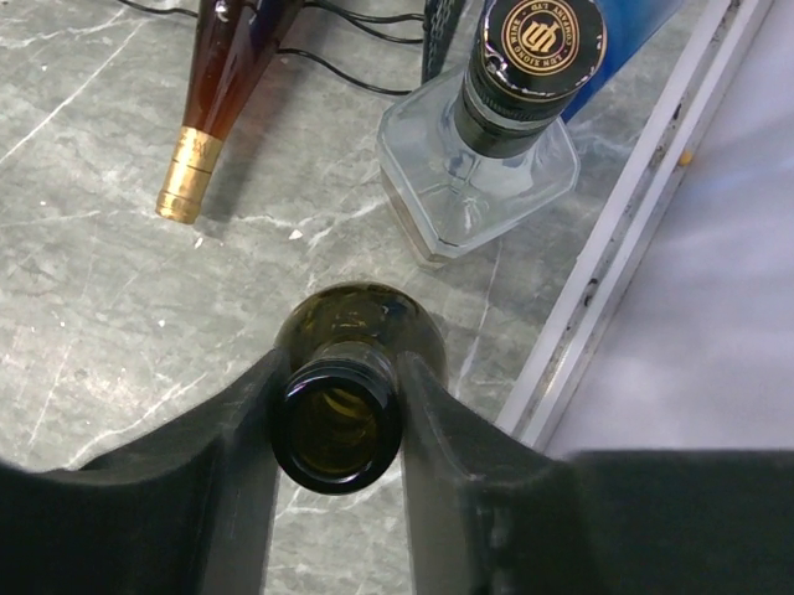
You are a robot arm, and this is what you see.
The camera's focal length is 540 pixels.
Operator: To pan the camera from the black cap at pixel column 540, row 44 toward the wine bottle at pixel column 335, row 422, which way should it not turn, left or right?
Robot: right
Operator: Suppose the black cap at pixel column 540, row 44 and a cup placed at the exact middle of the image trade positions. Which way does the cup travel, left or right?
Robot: right
